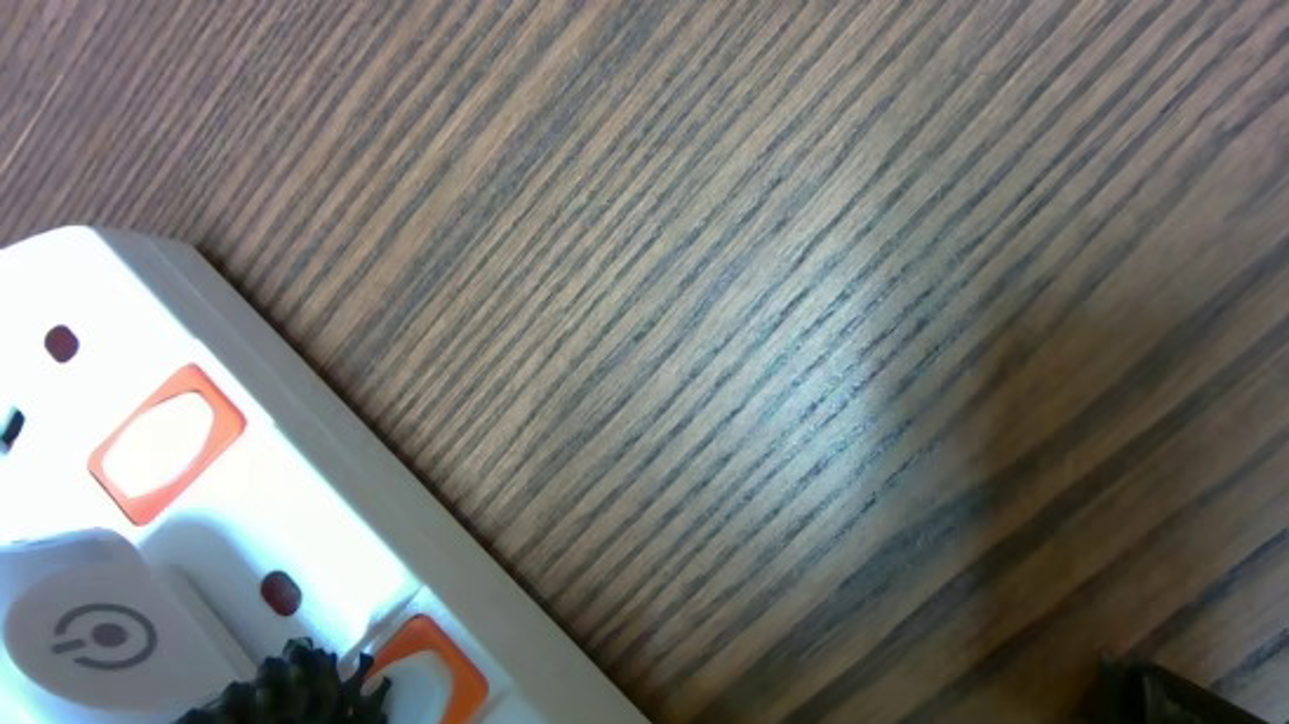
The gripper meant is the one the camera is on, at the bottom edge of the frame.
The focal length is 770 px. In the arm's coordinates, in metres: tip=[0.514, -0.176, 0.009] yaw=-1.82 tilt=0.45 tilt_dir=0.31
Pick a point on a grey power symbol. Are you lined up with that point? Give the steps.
Grey power symbol: at (107, 633)
Where the gripper would land: (775, 651)
Gap right in the image ≈ -0.068 m
Gap up in the image ≈ 0.011 m
Image right, in the arm's axes = (cos(yaw), sin(yaw)) = (cos(-1.82), sin(-1.82)) = (-0.247, -0.969)
Image up, in the arm's axes = (-sin(yaw), cos(yaw)) = (0.969, -0.247)
Move = gap right × image right + gap up × image up = -0.068 × (-0.247, -0.969) + 0.011 × (0.969, -0.247) = (0.027, 0.063) m
New position = tip + move = (0.514, -0.176) + (0.027, 0.063) = (0.541, -0.113) m
Length of the move = √(0.027² + 0.063²) = 0.069 m
Lined up (within 0.02 m)? 0.069 ≥ 0.02, so no
